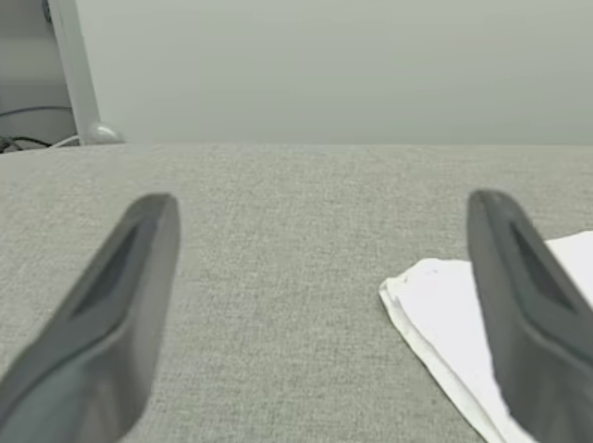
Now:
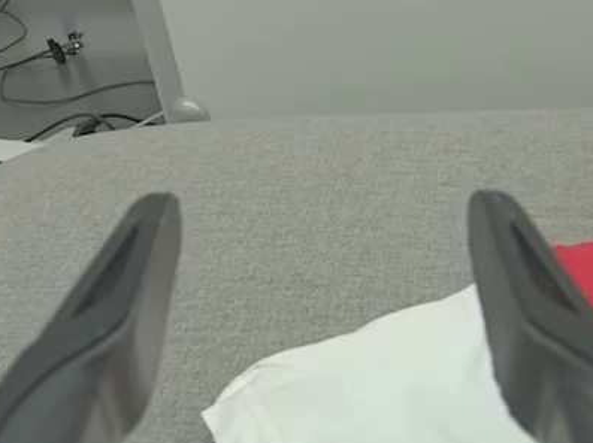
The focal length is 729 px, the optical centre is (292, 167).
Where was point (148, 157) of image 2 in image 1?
[73, 173]
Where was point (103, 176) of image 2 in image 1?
[31, 188]
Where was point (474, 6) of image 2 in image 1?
[367, 53]
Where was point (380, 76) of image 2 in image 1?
[283, 111]
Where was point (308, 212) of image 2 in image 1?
[216, 221]
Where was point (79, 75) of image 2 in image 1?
out of view
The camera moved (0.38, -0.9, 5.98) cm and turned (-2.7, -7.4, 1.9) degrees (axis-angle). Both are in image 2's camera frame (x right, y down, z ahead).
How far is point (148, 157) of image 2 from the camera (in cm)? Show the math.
Match in image 1: (73, 173)
Lens distortion: small
Without the rotation = (73, 173) rotated by (2.7, 7.4, -1.9) degrees = (172, 144)
Shift in x = 172 - 148 = 24 px
Pixels from centre = 172 - 292 = -120 px
Depth = (focal length * move right - pixels from centre * move ahead) / shift = (729 * 0.38 - (-120) * 5.98) / 24 = (277.02 - (-717.6)) / 24 = 994.62 / 24 = 41.4 cm
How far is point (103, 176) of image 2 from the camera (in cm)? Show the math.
Match in image 1: (31, 188)
Lens distortion: small
Without the rotation = (31, 188) rotated by (2.7, 7.4, -1.9) degrees = (133, 160)
Shift in x = 133 - 103 = 30 px
Pixels from centre = 133 - 292 = -159 px
Depth = (focal length * move right - pixels from centre * move ahead) / shift = (729 * 0.38 - (-159) * 5.98) / 30 = (277.02 - (-950.82)) / 30 = 1227.84 / 30 = 40.9 cm
